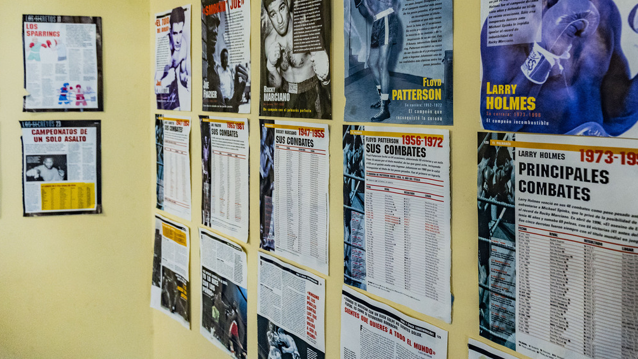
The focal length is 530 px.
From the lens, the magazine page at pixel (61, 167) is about 1.595 meters away.
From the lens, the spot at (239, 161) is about 1.282 meters away.
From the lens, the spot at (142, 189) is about 1.686 meters away.
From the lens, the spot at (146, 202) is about 1.692 meters away.
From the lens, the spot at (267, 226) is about 1.204 meters away.
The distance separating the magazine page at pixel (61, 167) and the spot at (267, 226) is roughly 0.807 meters.
